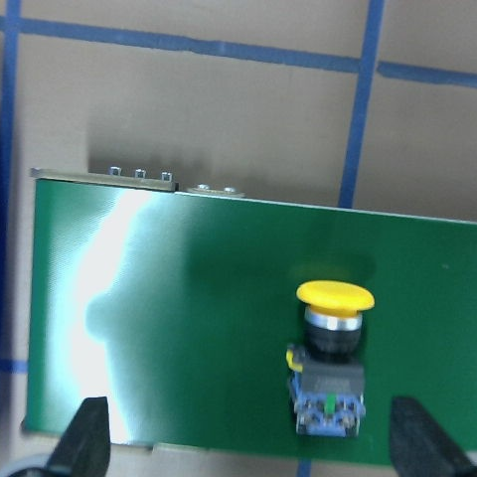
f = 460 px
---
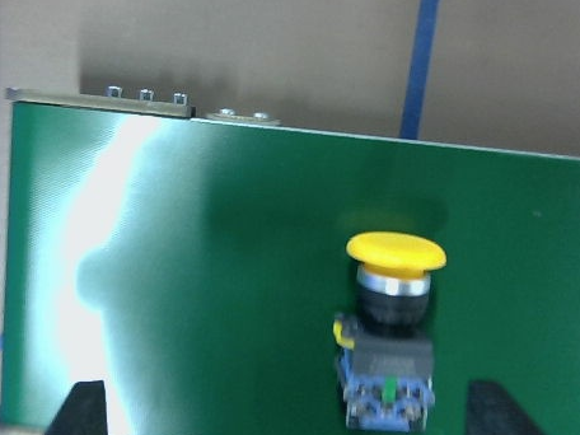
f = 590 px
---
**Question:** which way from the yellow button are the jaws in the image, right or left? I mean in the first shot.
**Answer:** Left.

